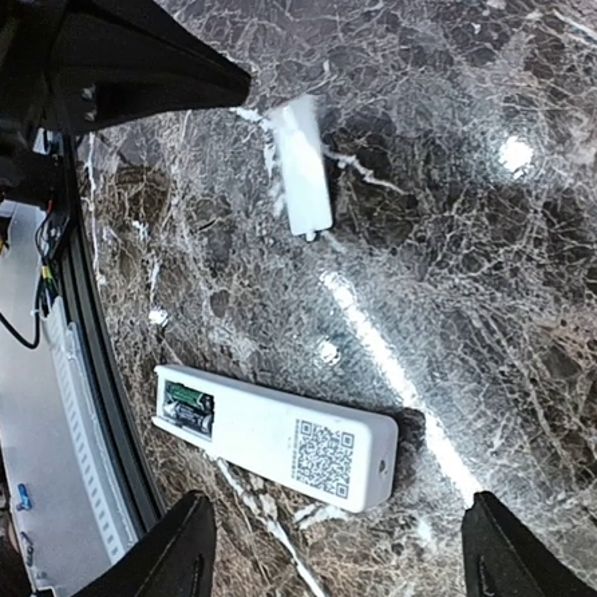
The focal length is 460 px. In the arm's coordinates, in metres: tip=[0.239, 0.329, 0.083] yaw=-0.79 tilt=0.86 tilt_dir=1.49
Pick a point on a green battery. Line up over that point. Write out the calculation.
Green battery: at (178, 392)
Where the gripper would land: (465, 456)
Gap right in the picture ~ -0.149 m
Gap up in the picture ~ 0.016 m
Picture right, in the arm's axes = (cos(yaw), sin(yaw)) = (cos(-0.79), sin(-0.79)) = (0.704, -0.710)
Picture up, in the arm's axes = (-sin(yaw), cos(yaw)) = (0.710, 0.704)
Move = gap right * picture right + gap up * picture up = -0.149 * (0.704, -0.710) + 0.016 * (0.710, 0.704) = (-0.094, 0.117) m
New position = tip + move = (0.239, 0.329) + (-0.094, 0.117) = (0.145, 0.446) m
Length of the move = sqrt((-0.094)**2 + 0.117**2) = 0.150 m
Lined up before the move (within 0.02 m)? 0.150 >= 0.02, so no
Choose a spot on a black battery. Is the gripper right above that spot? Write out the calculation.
Black battery: at (189, 416)
Where the gripper would land: (465, 456)
Gap right in the picture ~ -0.140 m
Gap up in the picture ~ 0.004 m
Picture right, in the arm's axes = (cos(yaw), sin(yaw)) = (cos(-0.79), sin(-0.79)) = (0.704, -0.710)
Picture up, in the arm's axes = (-sin(yaw), cos(yaw)) = (0.710, 0.704)
Move = gap right * picture right + gap up * picture up = -0.140 * (0.704, -0.710) + 0.004 * (0.710, 0.704) = (-0.096, 0.102) m
New position = tip + move = (0.239, 0.329) + (-0.096, 0.102) = (0.143, 0.431) m
Length of the move = sqrt((-0.096)**2 + 0.102**2) = 0.140 m
Lined up (within 0.02 m)? 0.140 >= 0.02, so no
